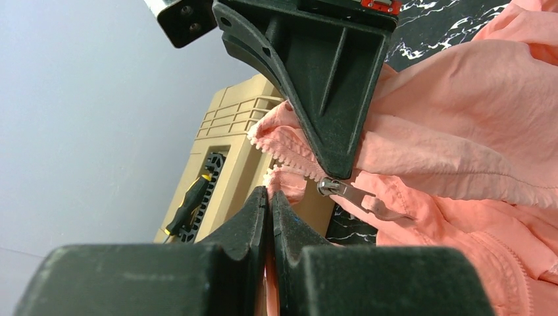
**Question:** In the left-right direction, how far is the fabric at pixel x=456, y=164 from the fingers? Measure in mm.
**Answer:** 107 millimeters right.

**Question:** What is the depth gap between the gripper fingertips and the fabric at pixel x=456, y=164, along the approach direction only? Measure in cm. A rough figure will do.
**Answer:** 2 centimeters.

